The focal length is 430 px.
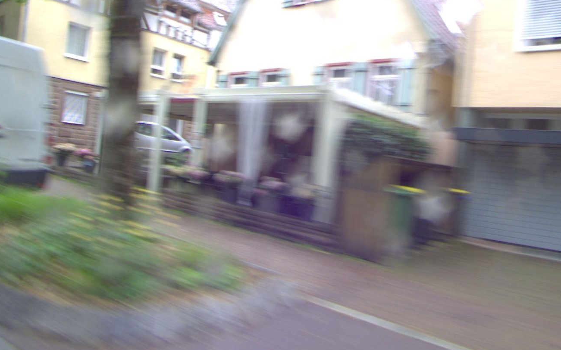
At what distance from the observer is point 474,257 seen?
7387mm

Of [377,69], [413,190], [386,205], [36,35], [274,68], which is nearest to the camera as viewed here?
[386,205]

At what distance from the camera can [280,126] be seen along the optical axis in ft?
42.6

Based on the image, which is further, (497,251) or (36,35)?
(36,35)

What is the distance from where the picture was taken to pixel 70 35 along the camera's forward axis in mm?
17811

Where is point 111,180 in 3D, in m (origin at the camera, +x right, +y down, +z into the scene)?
(-1.71, 0.05, 4.52)

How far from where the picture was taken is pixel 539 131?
9.41 meters

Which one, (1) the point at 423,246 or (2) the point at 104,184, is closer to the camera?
(2) the point at 104,184

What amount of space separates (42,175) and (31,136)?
0.59 meters

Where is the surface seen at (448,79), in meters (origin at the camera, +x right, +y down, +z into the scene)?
(4.67, -2.56, 11.39)

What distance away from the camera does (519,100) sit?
29.3 ft

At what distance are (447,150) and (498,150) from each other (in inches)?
44.4

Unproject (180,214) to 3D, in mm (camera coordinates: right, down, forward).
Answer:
(-1875, 717, 8339)

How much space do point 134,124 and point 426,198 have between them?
513 cm

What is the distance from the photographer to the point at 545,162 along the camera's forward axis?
8771 mm

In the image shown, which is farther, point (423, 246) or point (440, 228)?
point (440, 228)

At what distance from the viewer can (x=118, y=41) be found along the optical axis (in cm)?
446

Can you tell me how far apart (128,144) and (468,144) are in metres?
7.90

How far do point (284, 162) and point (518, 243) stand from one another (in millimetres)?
6511

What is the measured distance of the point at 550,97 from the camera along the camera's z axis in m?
8.58

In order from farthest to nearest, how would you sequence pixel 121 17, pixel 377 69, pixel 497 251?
1. pixel 377 69
2. pixel 497 251
3. pixel 121 17

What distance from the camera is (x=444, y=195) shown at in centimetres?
838

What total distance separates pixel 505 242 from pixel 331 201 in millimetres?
4805
